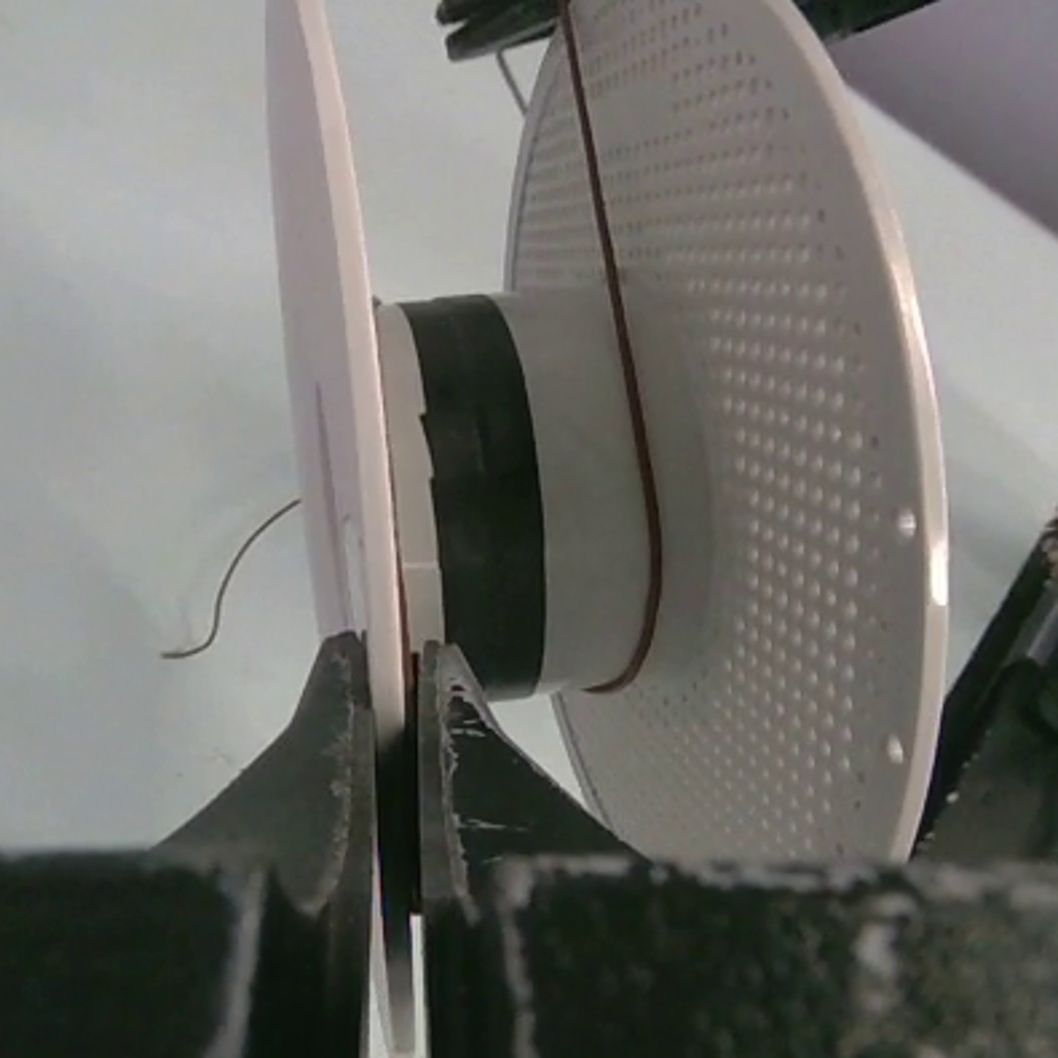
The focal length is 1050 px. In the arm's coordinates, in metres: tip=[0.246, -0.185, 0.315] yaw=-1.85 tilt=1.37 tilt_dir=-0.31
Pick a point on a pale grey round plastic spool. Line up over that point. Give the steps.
Pale grey round plastic spool: at (770, 737)
Going straight down, the gripper lands at: (274, 923)
Error right in the image ~ 0.065 m
Error up in the image ~ -0.005 m (measured parallel to the ground, though from here the point appears above the landing spot)
Image right, in the arm's axes = (cos(yaw), sin(yaw)) = (cos(-1.85), sin(-1.85)) = (-0.276, -0.961)
Image up, in the arm's axes = (-sin(yaw), cos(yaw)) = (0.961, -0.276)
Move = error right * image right + error up * image up = 0.065 * (-0.276, -0.961) + (-0.005) * (0.961, -0.276) = (-0.023, -0.061) m
Target = tip + move = (0.246, -0.185) + (-0.023, -0.061) = (0.223, -0.246) m
Distance to move = sqrt((-0.023)**2 + (-0.061)**2) = 0.065 m
Lined up before the move (within 0.02 m)? 0.065 >= 0.02, so no
